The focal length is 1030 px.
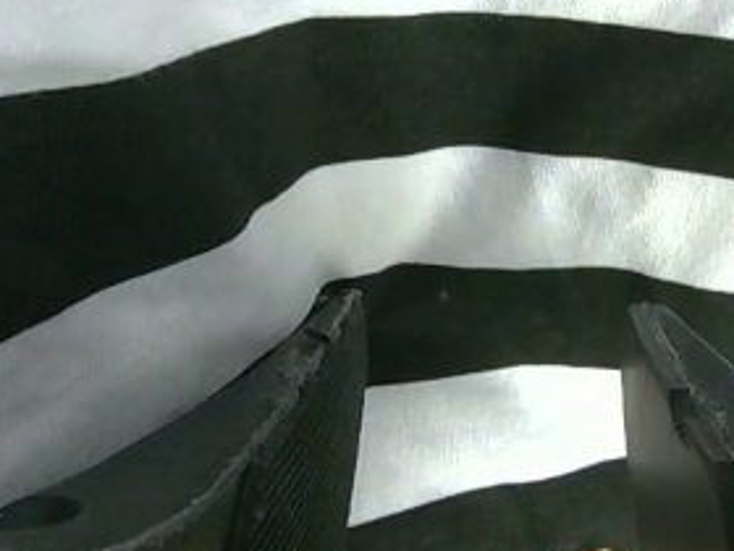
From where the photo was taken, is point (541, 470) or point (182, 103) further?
point (541, 470)

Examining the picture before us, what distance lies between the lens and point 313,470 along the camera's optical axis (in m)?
0.109

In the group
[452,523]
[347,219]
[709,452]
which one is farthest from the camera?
[452,523]

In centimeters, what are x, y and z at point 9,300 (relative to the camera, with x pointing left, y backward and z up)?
(3.7, -11.4, -0.2)

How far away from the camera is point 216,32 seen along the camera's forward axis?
116 millimetres

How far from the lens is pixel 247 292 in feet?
0.425

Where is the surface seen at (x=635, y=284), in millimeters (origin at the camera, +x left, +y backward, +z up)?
(-41, -154, -2)

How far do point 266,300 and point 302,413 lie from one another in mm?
30

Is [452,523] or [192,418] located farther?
[452,523]

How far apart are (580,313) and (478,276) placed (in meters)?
0.019

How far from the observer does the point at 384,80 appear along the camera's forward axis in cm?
13.0

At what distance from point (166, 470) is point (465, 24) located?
0.072 metres

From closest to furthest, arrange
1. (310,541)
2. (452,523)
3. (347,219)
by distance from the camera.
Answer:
(310,541), (347,219), (452,523)

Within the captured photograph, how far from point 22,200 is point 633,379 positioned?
75 mm

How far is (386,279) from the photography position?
0.468 feet

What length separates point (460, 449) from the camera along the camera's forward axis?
0.157 metres

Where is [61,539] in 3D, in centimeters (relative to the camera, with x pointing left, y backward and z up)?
(1.9, -7.0, -1.7)

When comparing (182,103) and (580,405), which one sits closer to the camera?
(182,103)

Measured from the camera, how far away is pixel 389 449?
6.00 inches

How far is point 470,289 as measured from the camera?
5.86 inches

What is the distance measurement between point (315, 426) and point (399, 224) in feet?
0.124

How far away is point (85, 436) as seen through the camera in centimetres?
12.3
